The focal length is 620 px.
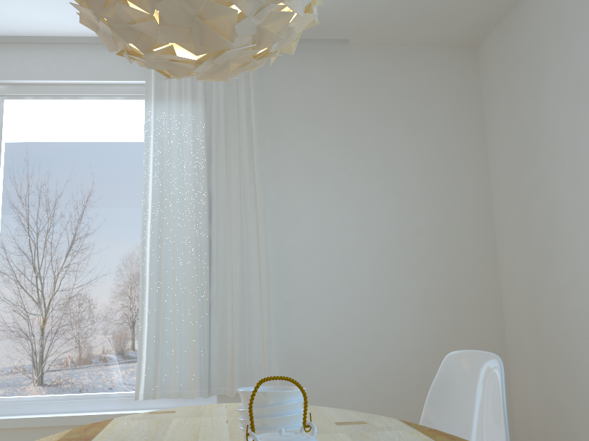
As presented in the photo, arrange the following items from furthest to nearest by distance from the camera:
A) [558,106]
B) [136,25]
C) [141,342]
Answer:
[141,342] > [558,106] > [136,25]

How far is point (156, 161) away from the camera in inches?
142

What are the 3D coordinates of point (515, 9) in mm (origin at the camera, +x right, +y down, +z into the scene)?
(1244, -1190, 3506)

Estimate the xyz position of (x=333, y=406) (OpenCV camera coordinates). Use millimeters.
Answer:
(221, 1048, 3572)

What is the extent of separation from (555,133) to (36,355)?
303 cm

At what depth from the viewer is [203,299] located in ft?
11.4

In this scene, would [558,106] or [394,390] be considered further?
[394,390]

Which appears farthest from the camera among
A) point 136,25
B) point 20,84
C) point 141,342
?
point 20,84

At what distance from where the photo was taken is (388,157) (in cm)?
384

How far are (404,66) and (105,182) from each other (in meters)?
1.99

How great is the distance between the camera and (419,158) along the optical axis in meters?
3.86

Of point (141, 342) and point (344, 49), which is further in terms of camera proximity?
point (344, 49)

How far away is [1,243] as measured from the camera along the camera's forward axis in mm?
3573

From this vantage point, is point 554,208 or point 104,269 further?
point 104,269

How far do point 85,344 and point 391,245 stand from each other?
6.14 ft

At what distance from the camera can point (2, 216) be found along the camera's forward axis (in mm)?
3596

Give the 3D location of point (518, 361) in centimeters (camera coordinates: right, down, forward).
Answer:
(127, 80, 360)

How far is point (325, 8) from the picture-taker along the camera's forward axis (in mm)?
3410

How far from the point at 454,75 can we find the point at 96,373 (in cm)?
283

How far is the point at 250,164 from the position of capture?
3665 mm

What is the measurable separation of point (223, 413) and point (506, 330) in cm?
223

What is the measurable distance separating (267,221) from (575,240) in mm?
1618

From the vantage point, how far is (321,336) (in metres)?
3.62
